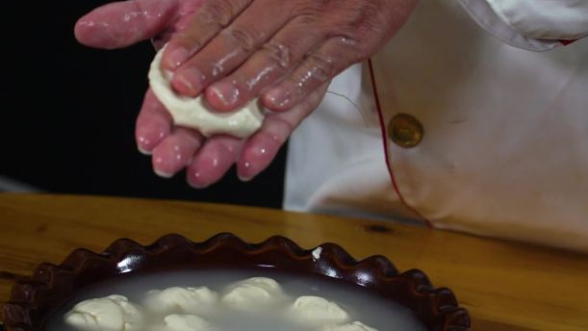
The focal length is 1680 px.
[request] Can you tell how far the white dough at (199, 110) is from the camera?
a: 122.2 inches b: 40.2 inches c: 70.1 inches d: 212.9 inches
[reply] b
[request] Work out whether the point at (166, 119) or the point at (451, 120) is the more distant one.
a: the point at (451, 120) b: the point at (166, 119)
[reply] a
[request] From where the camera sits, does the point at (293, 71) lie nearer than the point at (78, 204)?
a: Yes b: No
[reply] a
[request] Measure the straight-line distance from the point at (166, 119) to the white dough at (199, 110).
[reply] 0.9 inches
